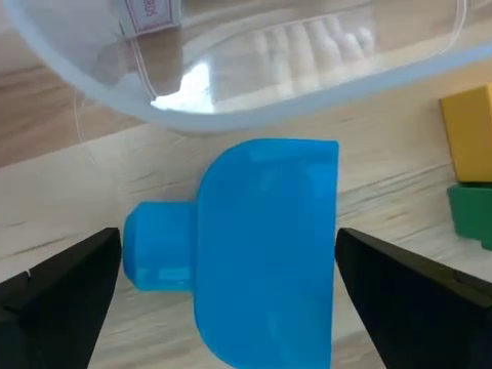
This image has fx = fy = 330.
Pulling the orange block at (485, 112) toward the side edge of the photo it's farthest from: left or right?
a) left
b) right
a
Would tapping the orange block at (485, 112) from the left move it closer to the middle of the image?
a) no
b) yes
a
